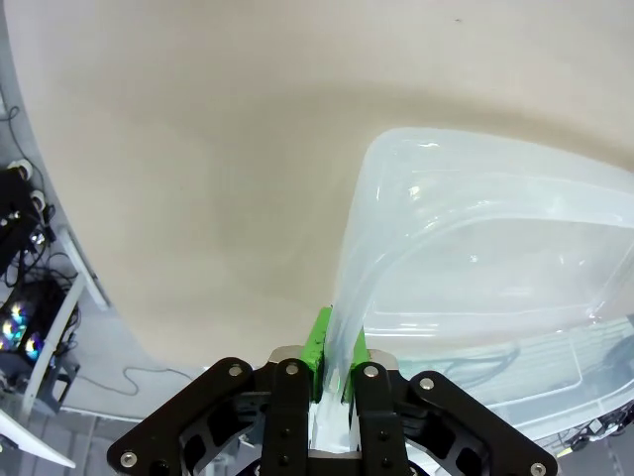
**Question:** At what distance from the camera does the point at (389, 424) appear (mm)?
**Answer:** 85

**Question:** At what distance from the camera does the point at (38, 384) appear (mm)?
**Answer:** 1008

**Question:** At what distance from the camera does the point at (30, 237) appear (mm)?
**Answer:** 1206

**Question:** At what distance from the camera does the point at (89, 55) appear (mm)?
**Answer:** 134

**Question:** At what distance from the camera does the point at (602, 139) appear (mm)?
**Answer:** 169

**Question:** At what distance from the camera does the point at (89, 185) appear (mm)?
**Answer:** 183

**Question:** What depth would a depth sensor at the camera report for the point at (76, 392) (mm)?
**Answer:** 2354

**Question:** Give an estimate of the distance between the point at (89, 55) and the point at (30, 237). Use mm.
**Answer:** 1562

